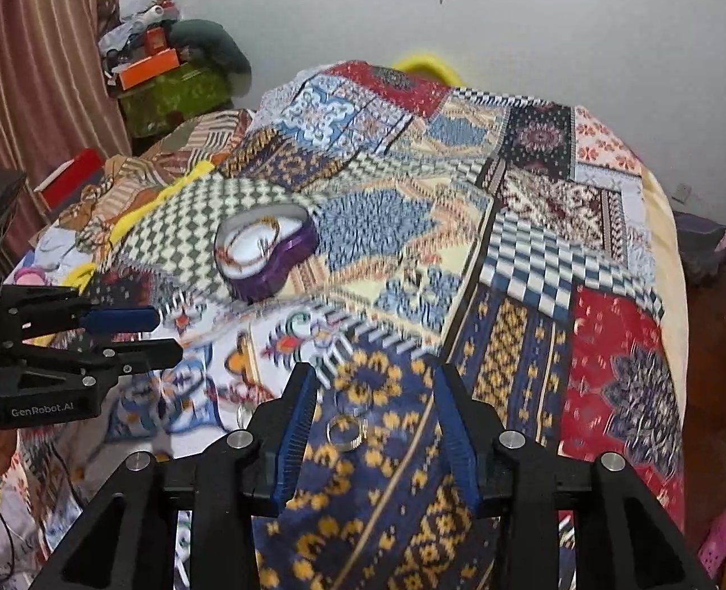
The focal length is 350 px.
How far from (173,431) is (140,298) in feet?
0.609

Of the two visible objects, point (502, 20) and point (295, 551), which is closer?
point (295, 551)

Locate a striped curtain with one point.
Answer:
(16, 73)

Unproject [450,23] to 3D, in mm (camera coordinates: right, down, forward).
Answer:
(326, -1021, 986)

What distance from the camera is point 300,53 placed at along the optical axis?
1.291m

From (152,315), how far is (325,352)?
0.121 m

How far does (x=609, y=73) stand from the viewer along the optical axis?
84.7 centimetres

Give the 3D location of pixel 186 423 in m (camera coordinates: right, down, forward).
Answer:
(-0.109, 0.079, 0.185)

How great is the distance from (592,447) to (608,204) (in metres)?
0.426

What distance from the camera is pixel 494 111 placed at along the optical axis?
63.1 centimetres

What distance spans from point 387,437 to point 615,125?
1469mm

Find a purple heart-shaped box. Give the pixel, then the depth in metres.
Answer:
(264,248), 0.306 metres

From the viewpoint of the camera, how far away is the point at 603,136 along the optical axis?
50.1 centimetres

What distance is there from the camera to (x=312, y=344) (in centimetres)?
22.5

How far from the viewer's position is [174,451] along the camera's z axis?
0.168 metres

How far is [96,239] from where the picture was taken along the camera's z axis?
0.648m

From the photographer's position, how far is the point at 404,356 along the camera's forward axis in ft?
0.735

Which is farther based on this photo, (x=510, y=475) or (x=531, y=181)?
(x=531, y=181)

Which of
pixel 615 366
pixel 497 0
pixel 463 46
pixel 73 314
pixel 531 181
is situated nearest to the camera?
pixel 73 314

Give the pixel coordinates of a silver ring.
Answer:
(345,431)
